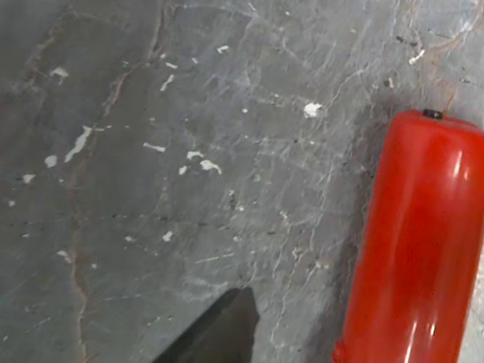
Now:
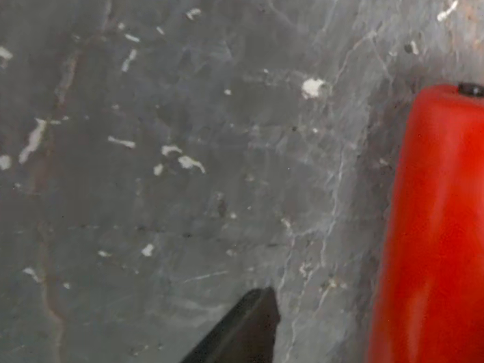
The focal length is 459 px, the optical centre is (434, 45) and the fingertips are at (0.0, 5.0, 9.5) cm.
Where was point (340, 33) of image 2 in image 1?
[335, 69]
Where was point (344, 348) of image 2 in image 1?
[323, 318]
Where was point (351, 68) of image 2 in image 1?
[342, 95]
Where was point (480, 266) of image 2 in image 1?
[433, 250]
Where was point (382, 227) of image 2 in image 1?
[360, 220]
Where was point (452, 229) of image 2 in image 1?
[413, 221]
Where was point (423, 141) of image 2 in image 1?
[396, 152]
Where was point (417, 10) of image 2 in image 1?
[394, 55]
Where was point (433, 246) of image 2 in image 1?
[399, 235]
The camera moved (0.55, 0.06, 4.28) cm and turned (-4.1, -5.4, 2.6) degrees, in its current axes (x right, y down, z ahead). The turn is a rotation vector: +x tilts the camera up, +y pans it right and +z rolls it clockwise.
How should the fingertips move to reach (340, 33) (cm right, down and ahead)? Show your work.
In image 1: (335, 69)
Lens distortion: small
With the camera's turn undone = (335, 69) rotated by (4.1, 5.4, -2.6) degrees = (380, 39)
Parallax in x = 380 − 340 = 40 px
Pixels from centre = 380 − 434 = -54 px
Depth = (focal length × move right − pixels from centre × move ahead) ÷ parallax = (459 × 0.55 − (-54) × 4.28) ÷ 40 = (252.45 − (-231.12)) ÷ 40 = 483.57 ÷ 40 = 12.1 cm
Right of the camera = (x − centre x) × depth ÷ focal length = (340 − 434) × 12.1 ÷ 459 = -2.5 cm
Down from the camera = (y − centre y) × depth ÷ focal length = (33 − 45) × 12.1 ÷ 459 = -0.3 cm
From the fingertips = (right, down, depth) − fingertips = (-2.5, -0.3, 12.1) − (0.0, 5.0, 9.5) = (-2.5, -5.3, 2.6) cm
Between the fingers? no
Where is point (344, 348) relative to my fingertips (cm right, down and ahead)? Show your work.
In image 1: (323, 318)
Lens distortion: small
With the camera's turn undone = (323, 318) rotated by (4.1, 5.4, -2.6) degrees = (382, 275)
Parallax in y = 275 − 348 = -73 px
Pixels from centre = 275 − 45 = 230 px
Depth = (focal length × move down − pixels from centre × move ahead) ÷ parallax = (459 × 0.06 − 230 × 4.28) ÷ (-73) = (27.54 − 984.4) ÷ (-73) = -956.86 ÷ (-73) = 13.1 cm
Right of the camera ≈ -2.6 cm
Down from the camera ≈ 8.1 cm
From the fingertips = (right, down, depth) − fingertips = (-2.6, 8.1, 13.1) − (0.0, 5.0, 9.5) = (-2.6, 3.1, 3.6) cm
Between the fingers? no
